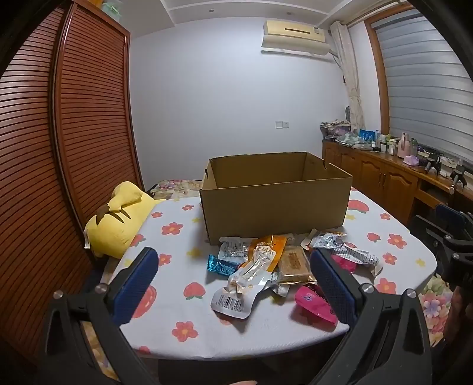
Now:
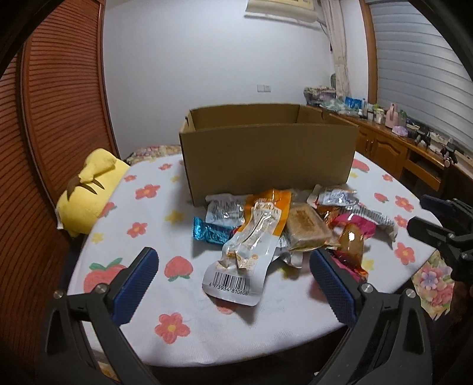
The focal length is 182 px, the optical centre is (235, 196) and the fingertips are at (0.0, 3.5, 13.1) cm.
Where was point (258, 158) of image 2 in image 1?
[262, 210]
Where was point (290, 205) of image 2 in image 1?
[284, 248]
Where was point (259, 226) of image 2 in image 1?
[256, 264]
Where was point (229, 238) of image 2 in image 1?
[234, 271]
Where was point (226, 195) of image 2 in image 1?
[236, 238]
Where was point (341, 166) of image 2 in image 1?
[336, 212]
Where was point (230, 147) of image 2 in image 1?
[239, 202]
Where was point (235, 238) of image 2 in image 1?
[238, 272]
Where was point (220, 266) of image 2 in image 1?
[224, 290]
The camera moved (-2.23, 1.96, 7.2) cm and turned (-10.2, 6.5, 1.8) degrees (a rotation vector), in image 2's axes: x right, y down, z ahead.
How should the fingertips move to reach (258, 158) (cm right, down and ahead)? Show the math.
Match in image 1: (262, 210)
Lens distortion: small
Corrected for the turn = (262, 210) rotated by (10.2, -6.5, -1.8) degrees = (241, 177)
Disparity in y = 177 - 158 = 19 px
Pixels from centre = 177 - 196 = -19 px
Depth = (focal length × move down - pixels from centre × move ahead) / disparity = (182 × 1.96 - (-19) × 7.2) / 19 = (356.72 - (-136.8)) / 19 = 493.52 / 19 = 26.0 cm
Right of the camera = (x - centre x) × depth / focal length = (258 - 235) × 26.0 / 182 = 3.3 cm
Down from the camera = (y - centre y) × depth / focal length = (158 - 196) × 26.0 / 182 = -5.4 cm
Offset = (right, down, depth) - fingertips = (3.3, -5.4, 26.0) - (0.0, 3.5, 13.1) = (3.3, -8.9, 12.9) cm
Would the fingertips close on that exact spot? no
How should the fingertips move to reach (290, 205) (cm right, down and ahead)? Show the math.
Match in image 1: (284, 248)
Lens distortion: too large to triangulate
Depth by eye ≈ 24.5 cm
Right of the camera ≈ 7.7 cm
Down from the camera ≈ 1.3 cm
Offset = (right, down, depth) - fingertips = (7.7, 1.3, 24.5) - (0.0, 3.5, 13.1) = (7.7, -2.2, 11.4) cm
Would the fingertips close on that exact spot? no
